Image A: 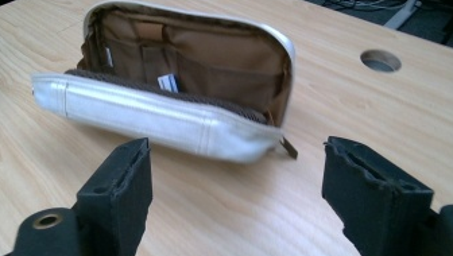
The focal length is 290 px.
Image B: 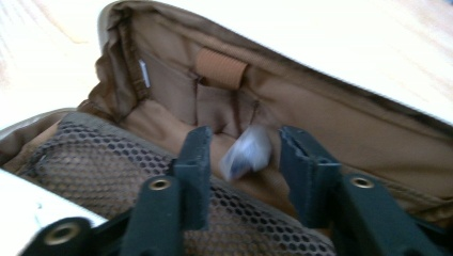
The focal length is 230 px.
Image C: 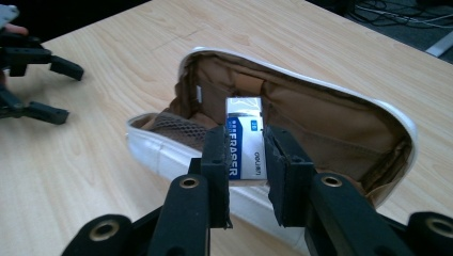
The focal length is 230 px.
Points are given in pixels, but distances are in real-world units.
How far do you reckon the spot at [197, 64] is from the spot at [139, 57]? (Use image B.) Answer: 5.6 cm
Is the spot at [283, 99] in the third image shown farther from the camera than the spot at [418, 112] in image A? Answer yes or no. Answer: no
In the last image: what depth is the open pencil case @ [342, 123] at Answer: 18.8 cm
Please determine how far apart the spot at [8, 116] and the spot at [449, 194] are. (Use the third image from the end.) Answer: 44.7 cm
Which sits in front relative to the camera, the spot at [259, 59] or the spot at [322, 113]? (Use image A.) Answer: the spot at [259, 59]
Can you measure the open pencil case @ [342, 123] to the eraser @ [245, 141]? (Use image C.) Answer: 12.1 cm
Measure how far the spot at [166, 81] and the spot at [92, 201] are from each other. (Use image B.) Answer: 8.2 cm
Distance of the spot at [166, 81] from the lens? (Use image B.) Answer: 15.2 cm
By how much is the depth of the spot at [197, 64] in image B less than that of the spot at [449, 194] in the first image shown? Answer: 14.4 cm
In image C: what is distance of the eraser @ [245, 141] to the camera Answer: 10.3 cm
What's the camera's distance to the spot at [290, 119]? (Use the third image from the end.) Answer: 31.8 cm
